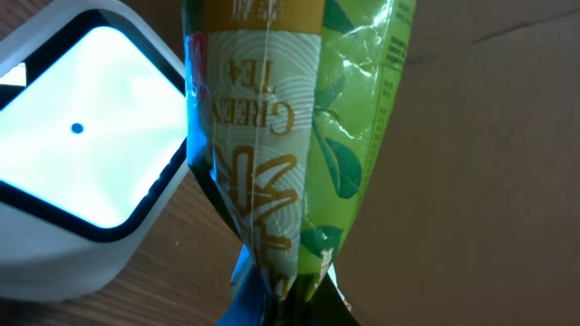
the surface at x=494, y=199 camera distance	0.295 m
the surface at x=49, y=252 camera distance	0.119 m
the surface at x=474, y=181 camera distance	0.282 m
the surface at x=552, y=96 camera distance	0.206 m
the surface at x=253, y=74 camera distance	0.061 m
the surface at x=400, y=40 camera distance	0.072 m
